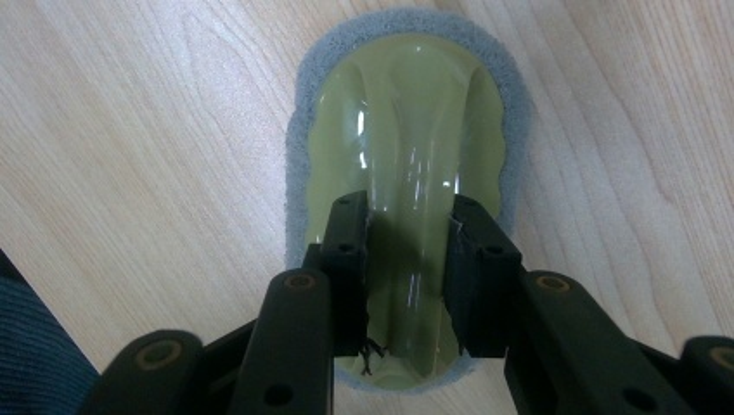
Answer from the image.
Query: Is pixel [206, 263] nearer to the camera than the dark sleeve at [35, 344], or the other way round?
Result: pixel [206, 263]
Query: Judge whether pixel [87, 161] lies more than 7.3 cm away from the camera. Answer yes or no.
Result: Yes
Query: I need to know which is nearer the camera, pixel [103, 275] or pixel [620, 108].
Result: pixel [620, 108]
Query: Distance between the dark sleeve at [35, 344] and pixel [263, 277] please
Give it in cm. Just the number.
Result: 15.8
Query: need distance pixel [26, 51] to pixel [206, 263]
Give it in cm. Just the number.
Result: 10.4
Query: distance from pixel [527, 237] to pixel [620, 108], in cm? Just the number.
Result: 5.8
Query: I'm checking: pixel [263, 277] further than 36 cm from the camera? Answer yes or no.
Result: No
